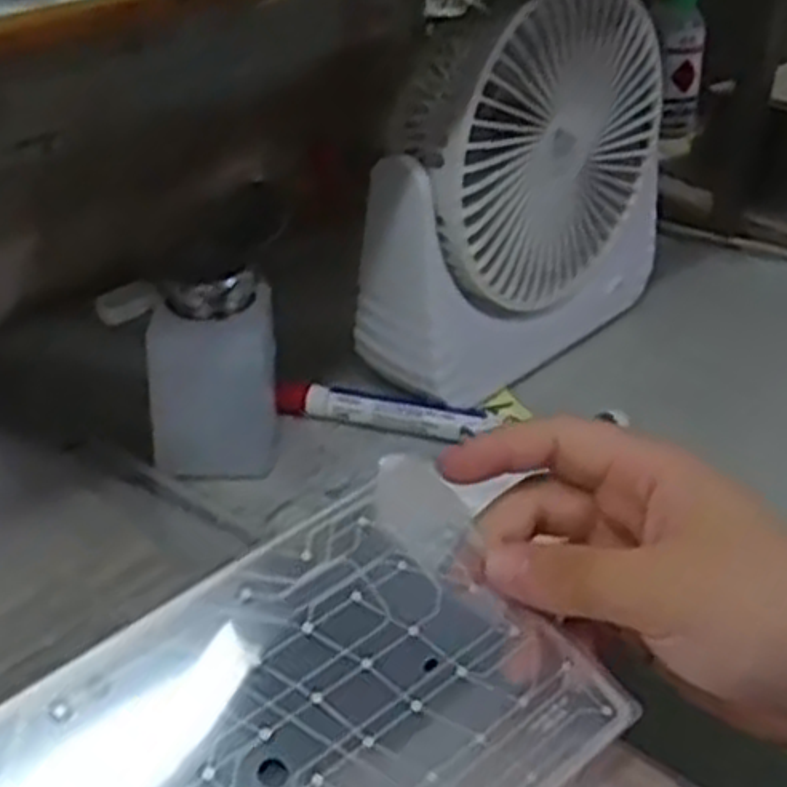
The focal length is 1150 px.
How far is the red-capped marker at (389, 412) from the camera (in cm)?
55.5
